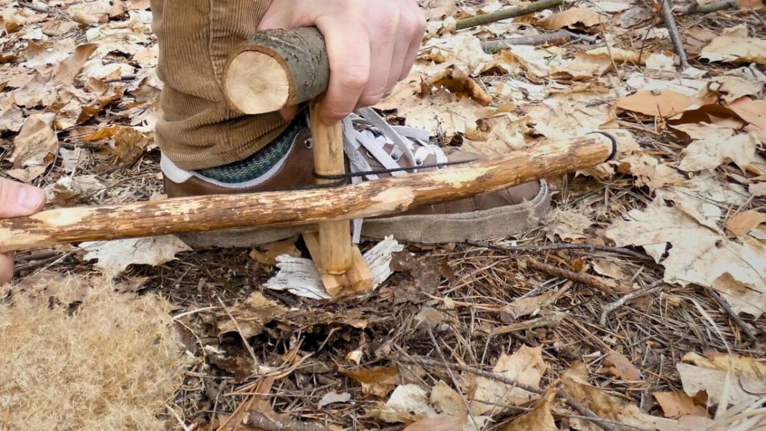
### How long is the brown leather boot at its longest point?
28.9 centimetres.

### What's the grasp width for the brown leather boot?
9.1 centimetres.

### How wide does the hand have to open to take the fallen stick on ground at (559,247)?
0.5 centimetres.

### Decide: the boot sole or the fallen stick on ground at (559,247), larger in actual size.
The boot sole.

